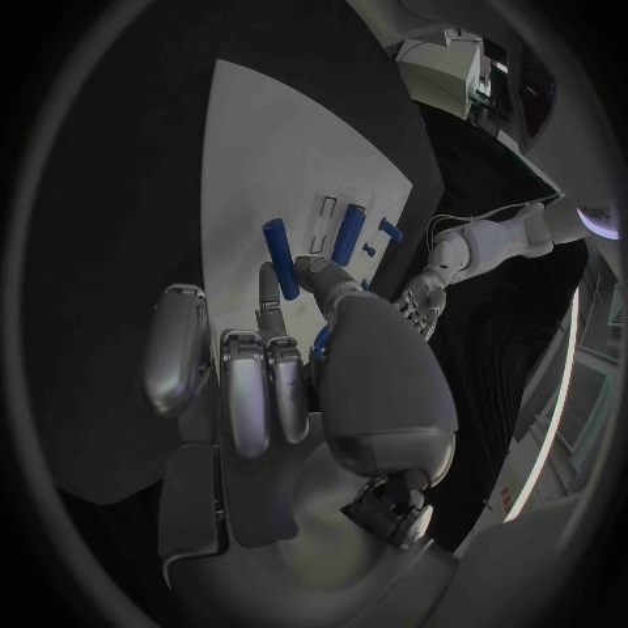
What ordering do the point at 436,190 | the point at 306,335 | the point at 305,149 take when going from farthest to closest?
the point at 436,190 → the point at 306,335 → the point at 305,149

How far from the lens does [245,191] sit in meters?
0.125

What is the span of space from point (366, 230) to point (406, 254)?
0.394 metres

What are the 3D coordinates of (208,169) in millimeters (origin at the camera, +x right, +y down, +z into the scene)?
(-70, -80, 96)

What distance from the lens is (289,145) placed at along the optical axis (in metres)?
0.126

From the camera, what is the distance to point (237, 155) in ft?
0.340

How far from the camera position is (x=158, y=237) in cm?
9.6

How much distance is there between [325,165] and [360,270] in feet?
0.731

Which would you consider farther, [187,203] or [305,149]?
[305,149]

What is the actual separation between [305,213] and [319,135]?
0.068 m

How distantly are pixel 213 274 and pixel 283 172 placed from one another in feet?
0.315

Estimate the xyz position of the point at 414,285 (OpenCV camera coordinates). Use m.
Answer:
(0.252, -0.052, 0.379)

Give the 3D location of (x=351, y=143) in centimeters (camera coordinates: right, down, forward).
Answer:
(4.8, -15.7, 16.5)

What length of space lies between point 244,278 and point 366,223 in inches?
8.38

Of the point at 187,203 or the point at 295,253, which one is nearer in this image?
the point at 187,203

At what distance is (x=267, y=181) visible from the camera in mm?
133

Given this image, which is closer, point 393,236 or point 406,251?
point 393,236

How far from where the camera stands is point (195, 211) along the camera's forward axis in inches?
4.24

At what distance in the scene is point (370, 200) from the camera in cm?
24.9

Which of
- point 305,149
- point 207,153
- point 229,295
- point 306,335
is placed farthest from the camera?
point 306,335

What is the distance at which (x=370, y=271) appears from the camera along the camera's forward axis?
40.6cm

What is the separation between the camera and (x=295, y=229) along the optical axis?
0.607ft

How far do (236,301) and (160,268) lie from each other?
0.083 m
